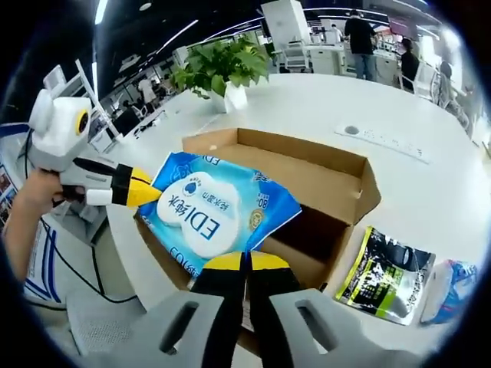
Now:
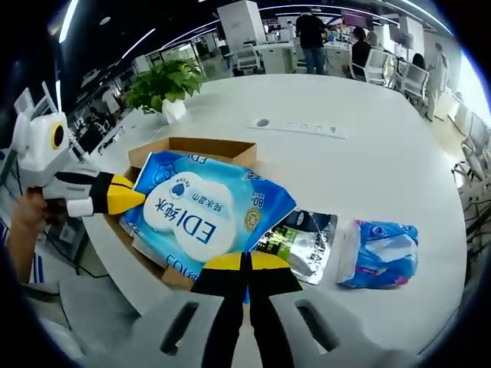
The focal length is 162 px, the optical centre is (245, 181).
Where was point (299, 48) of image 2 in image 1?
[348, 53]
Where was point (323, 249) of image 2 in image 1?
[418, 289]
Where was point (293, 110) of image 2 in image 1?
[378, 120]
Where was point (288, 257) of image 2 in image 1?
[393, 300]
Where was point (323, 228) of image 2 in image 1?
[422, 266]
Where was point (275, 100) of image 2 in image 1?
[355, 105]
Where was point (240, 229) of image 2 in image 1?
moved
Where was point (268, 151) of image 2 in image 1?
hidden
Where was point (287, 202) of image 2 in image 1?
moved
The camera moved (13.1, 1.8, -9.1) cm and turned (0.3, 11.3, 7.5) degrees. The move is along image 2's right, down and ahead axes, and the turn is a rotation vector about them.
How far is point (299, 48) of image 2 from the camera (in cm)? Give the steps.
In image 1: (348, 53)
Lens distortion: too large to triangulate
Depth: about 194.5 cm
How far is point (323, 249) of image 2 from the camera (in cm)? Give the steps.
In image 1: (418, 289)
Lens distortion: too large to triangulate
Depth: about 22.0 cm
